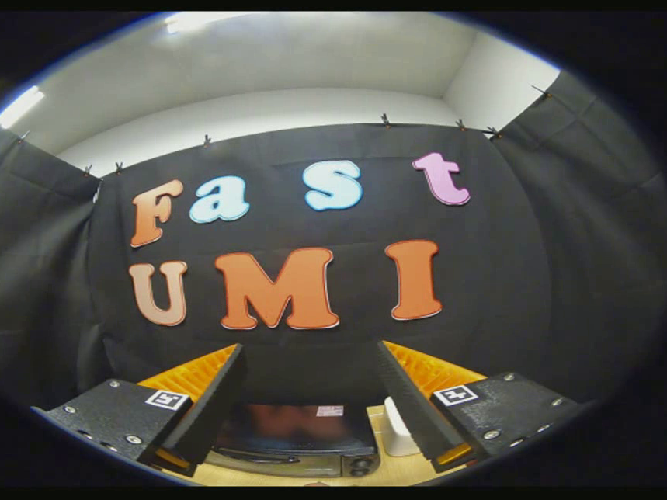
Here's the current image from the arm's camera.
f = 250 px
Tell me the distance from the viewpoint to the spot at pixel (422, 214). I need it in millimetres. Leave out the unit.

804

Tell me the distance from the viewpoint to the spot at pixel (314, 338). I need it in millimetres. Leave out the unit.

711

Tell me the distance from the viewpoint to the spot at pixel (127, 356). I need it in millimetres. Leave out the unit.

705

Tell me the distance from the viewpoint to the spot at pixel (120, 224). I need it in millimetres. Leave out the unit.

850

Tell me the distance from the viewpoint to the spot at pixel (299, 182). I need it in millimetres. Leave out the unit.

843

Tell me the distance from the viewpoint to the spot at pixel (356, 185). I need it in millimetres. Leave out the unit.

833

